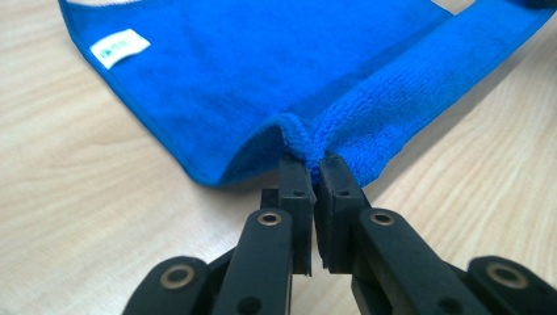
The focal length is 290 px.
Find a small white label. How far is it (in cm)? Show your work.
Pixel: (122, 43)
Edges: (98, 58), (138, 35)
Span in pixels = sqrt((138 - 98)^2 + (58 - 35)^2) = 46 px
Real span ≈ 3.3 cm
Distance from the camera = focal length * real span / span in pixels = 290 * 3.3 / 46 = 20.8 cm
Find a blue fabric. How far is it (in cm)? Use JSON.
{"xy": [267, 78], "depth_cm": 20.1}
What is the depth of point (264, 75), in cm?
20.2
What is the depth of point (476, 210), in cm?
17.0
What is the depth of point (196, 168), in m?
0.159
